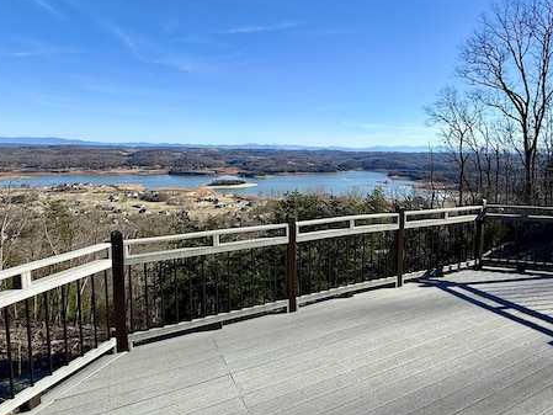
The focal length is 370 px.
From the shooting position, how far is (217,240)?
3.46 metres

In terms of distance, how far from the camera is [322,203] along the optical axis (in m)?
11.8

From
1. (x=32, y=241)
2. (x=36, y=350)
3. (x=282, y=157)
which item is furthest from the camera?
(x=282, y=157)

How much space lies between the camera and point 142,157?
61701mm

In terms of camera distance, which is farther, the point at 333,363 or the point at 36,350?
the point at 36,350

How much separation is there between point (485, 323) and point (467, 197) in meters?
17.3

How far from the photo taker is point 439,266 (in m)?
4.99

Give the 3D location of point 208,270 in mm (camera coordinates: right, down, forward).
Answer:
(-1590, 1510, 9306)

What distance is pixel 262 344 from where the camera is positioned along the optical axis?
3.13 metres

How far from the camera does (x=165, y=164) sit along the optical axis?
59258 mm

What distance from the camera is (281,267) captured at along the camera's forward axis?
30.3ft

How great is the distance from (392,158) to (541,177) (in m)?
36.5

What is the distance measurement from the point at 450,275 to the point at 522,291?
95cm

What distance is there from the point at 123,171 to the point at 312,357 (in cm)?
5552

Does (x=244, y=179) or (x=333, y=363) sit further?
(x=244, y=179)

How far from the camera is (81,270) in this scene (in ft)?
9.07

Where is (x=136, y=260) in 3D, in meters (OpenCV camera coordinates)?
(-1.09, 0.41, 3.08)

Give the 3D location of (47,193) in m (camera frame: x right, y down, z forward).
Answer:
(-12.66, -0.83, 22.21)

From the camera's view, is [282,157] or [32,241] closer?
[32,241]

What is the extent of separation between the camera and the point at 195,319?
11.3 feet

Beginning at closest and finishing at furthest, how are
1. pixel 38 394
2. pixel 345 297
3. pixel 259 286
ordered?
pixel 38 394 < pixel 345 297 < pixel 259 286

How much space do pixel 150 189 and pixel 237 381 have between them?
40.1m

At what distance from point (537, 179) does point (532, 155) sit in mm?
1639
